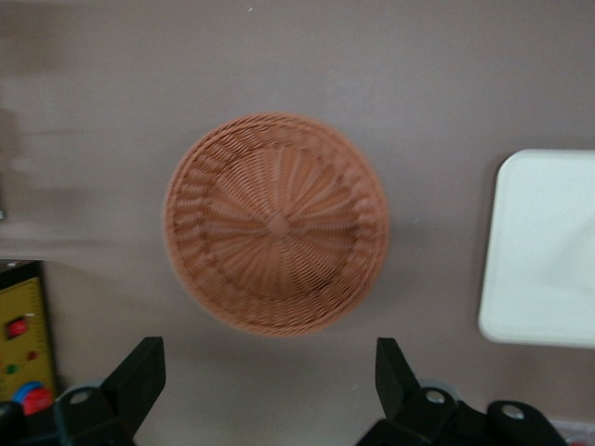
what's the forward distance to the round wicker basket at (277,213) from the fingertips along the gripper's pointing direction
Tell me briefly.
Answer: Estimated 34.8 centimeters.
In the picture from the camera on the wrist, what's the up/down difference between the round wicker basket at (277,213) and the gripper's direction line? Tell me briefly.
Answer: Move 1.5 centimeters up.
